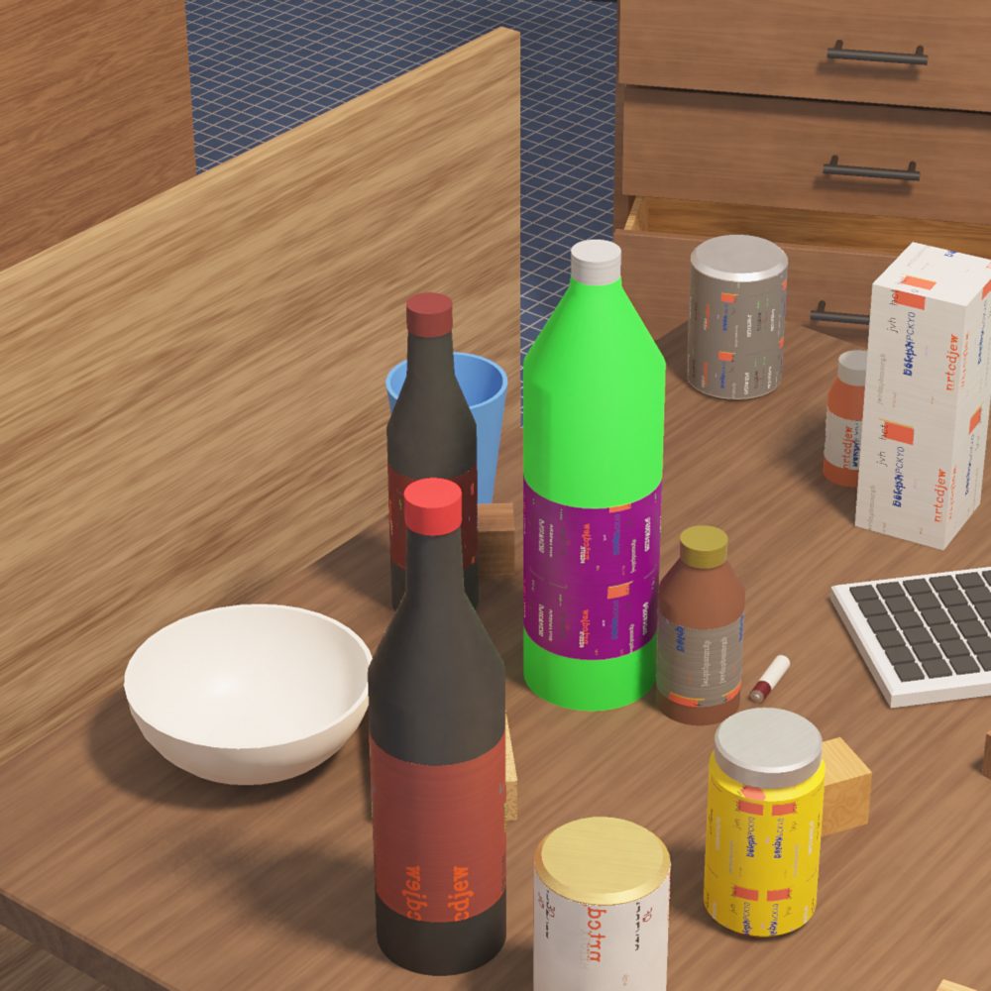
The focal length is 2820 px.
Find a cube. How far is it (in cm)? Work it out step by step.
Pixel: (495, 539)
Edges: (496, 503), (496, 574)
Size in the image = 574 - 503 = 71 px
Actual size ≈ 5.0 cm
Distance from the camera = focal length × actual size / size in the image = 2820 × 5.0 / 71 = 198.6 cm
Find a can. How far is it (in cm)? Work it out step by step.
Pixel: (736, 317)
Edges: (734, 401), (739, 235)
Size in the image = √((739 - 734)² + (401 - 235)²) = 166 px
Actual size ≈ 12.7 cm
Distance from the camera = focal length × actual size / size in the image = 2820 × 12.7 / 166 = 215.7 cm
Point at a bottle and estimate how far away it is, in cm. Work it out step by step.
Pixel: (431, 435)
Edges: (388, 452), (476, 450)
Size in the image = √((476 - 388)² + (452 - 450)²) = 88 px
Actual size ≈ 5.8 cm
Distance from the camera = focal length × actual size / size in the image = 2820 × 5.8 / 88 = 185.9 cm
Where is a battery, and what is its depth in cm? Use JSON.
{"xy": [769, 679], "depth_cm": 184.5}
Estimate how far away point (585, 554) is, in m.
1.77
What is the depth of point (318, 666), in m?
1.83
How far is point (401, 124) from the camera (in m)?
2.27
